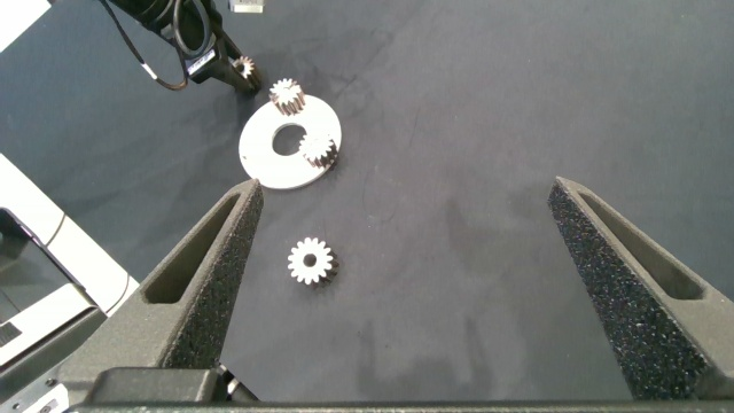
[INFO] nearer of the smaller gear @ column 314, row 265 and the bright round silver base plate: smaller gear
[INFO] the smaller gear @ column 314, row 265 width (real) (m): 0.050
